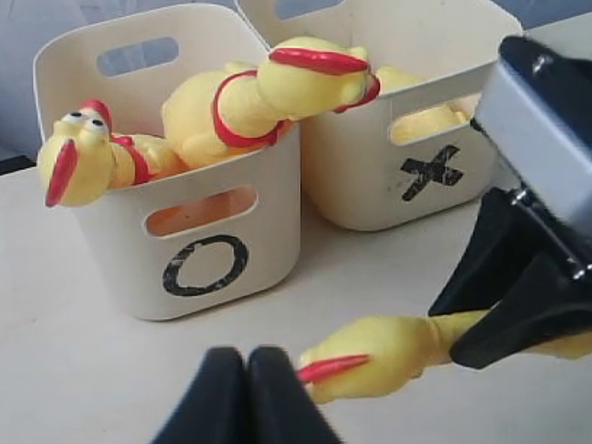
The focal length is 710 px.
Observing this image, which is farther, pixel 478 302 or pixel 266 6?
pixel 266 6

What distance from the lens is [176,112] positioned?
1.646ft

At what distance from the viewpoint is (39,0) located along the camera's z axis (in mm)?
758

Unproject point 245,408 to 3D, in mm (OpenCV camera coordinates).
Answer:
(-7, 25, 98)

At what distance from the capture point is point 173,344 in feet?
1.74

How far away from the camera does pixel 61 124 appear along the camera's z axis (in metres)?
0.34

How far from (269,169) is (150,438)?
7.70 inches

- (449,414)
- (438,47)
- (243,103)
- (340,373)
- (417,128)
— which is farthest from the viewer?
(438,47)

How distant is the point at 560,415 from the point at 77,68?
0.47 m

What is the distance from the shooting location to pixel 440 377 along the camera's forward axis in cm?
49.5

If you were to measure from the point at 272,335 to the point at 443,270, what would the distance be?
14.5cm

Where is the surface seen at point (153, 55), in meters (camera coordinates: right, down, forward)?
(-0.155, -0.180, 0.762)

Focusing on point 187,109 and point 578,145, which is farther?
point 187,109

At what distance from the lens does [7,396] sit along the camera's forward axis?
1.652 feet

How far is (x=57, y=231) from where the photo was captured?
2.078 ft

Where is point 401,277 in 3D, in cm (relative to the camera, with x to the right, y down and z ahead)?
(8.1, 4.3, 56.5)

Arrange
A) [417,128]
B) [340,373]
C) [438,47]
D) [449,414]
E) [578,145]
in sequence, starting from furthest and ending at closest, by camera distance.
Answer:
[438,47], [417,128], [449,414], [340,373], [578,145]

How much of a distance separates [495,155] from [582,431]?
0.23 m

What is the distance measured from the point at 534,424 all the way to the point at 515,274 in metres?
0.17

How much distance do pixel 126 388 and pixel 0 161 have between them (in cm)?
62.6

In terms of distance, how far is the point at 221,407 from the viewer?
0.09 m

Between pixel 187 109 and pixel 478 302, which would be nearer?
pixel 478 302

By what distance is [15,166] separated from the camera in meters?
0.98
